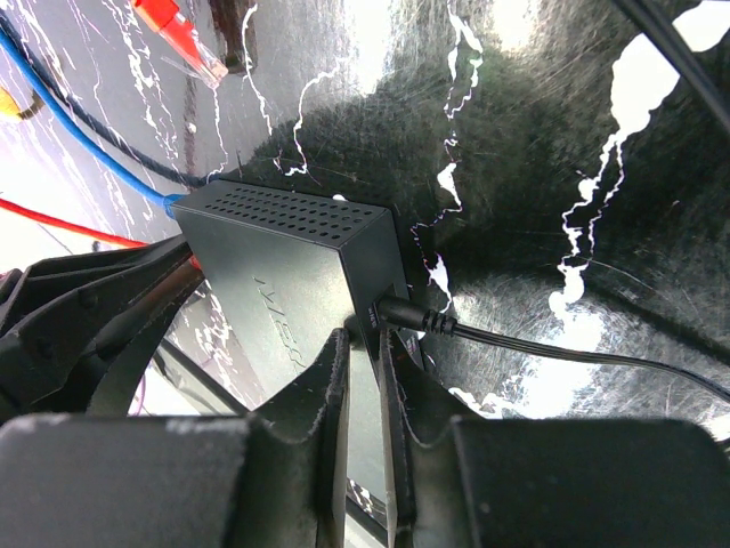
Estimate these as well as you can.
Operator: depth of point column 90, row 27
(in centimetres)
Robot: about 19.5cm
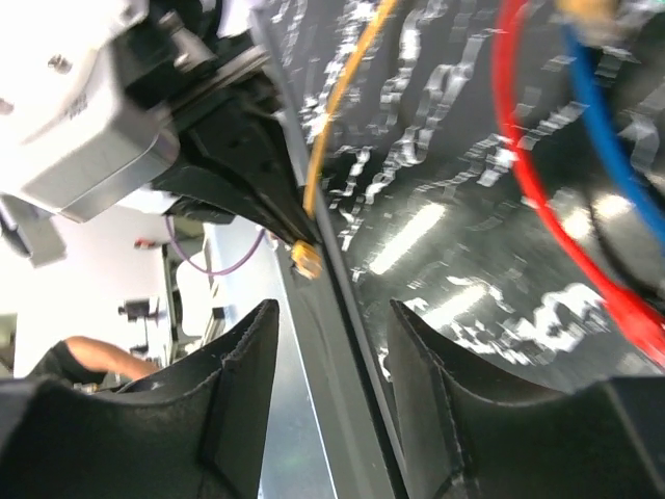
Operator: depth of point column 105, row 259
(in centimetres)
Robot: about 228.9cm
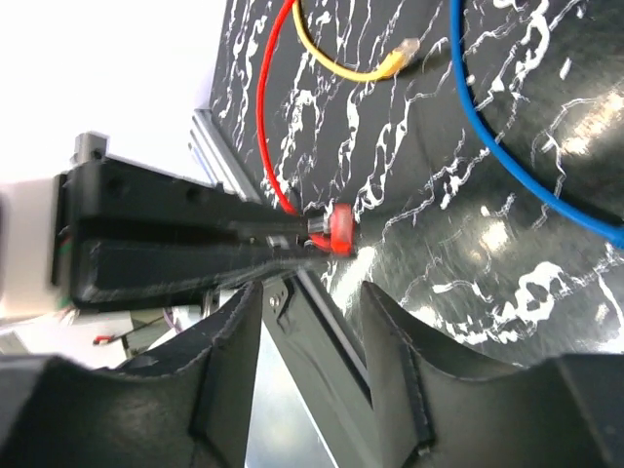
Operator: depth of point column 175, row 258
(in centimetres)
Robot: about 16.5cm
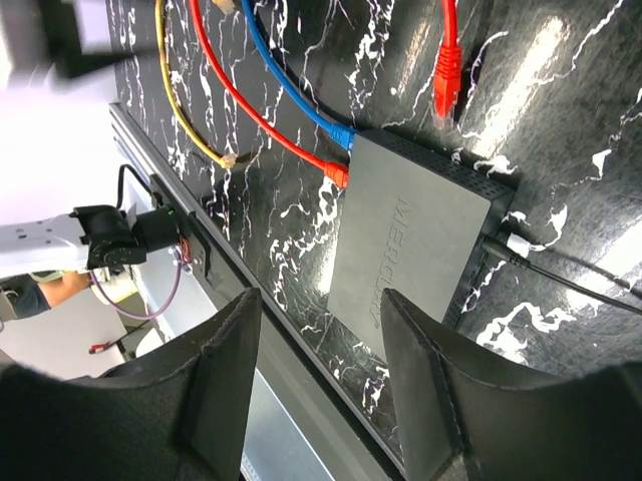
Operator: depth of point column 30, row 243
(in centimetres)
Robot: about 47.8cm
